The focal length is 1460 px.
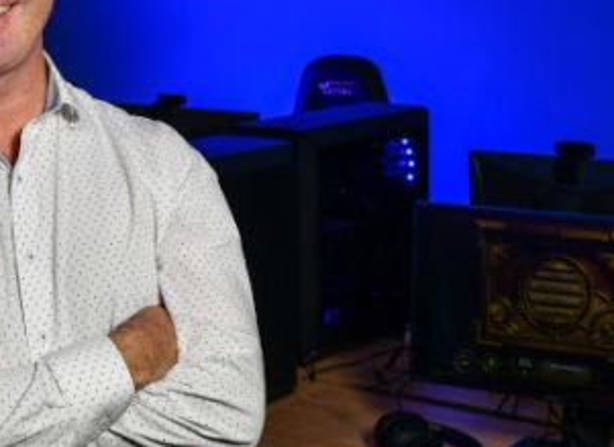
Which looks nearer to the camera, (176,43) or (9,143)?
(9,143)

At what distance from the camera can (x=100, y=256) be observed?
69.4 inches

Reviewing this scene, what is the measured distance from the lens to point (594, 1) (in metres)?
5.54

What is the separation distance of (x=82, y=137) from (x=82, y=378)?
0.33 metres

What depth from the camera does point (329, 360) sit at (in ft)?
10.7

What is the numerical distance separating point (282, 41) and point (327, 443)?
383 cm

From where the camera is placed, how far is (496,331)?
8.43ft

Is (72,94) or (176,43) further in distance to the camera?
(176,43)

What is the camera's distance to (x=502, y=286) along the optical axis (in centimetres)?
255

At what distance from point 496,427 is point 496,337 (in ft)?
1.00

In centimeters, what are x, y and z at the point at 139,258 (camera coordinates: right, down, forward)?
(-21, 4, 179)

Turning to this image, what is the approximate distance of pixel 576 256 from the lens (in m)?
2.47

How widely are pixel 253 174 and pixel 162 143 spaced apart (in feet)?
3.14

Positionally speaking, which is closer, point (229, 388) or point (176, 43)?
point (229, 388)

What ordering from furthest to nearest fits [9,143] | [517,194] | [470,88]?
[470,88], [517,194], [9,143]

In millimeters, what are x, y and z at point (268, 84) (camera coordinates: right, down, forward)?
(-172, -614, 6434)

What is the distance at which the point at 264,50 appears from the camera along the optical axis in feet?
21.0

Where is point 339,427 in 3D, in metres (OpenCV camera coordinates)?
(0.06, 0.39, 2.81)

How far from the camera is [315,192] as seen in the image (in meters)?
3.00

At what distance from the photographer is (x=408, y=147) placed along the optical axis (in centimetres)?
331

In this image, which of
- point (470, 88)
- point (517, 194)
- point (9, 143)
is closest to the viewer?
point (9, 143)

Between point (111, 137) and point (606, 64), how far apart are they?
4.00 metres

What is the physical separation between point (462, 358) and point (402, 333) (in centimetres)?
77
